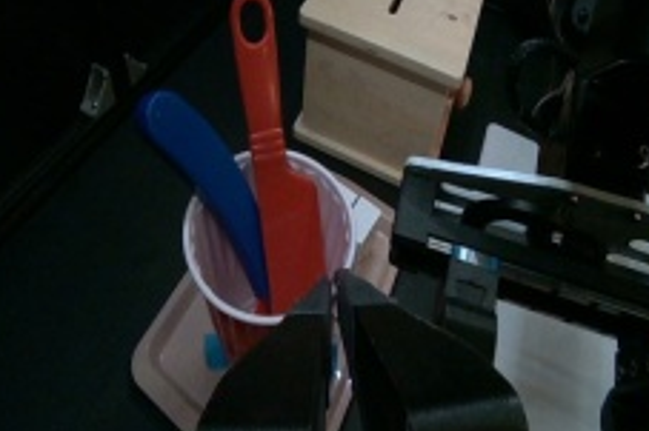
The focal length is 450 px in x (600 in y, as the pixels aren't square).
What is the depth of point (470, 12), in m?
0.429
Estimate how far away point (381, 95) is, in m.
0.413
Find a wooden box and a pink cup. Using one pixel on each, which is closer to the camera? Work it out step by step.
Wooden box: at (390, 32), depth ≈ 39.2 cm
Pink cup: at (212, 264), depth ≈ 28.8 cm
Compare the depths: 28.8 < 39.2
Closer to the camera: pink cup
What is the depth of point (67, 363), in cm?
32.5
